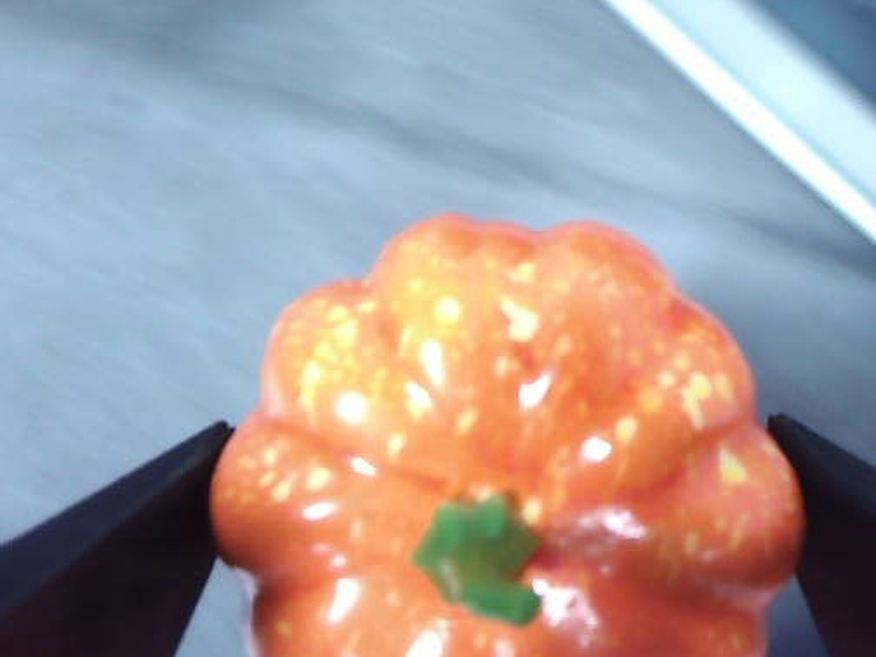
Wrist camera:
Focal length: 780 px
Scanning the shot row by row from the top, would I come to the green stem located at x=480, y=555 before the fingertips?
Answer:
no
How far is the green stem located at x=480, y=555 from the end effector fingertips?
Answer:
0.033 m
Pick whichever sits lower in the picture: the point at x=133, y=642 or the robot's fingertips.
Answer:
the point at x=133, y=642
